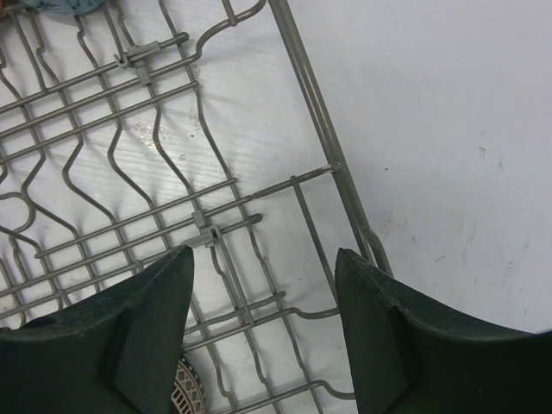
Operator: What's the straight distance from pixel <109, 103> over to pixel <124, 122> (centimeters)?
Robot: 1.6 cm.
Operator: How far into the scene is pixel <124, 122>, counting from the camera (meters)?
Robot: 0.258 m.
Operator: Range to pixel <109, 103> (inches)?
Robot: 10.0 in.
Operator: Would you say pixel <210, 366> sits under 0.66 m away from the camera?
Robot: Yes.
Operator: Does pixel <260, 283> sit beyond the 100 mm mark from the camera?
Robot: Yes.
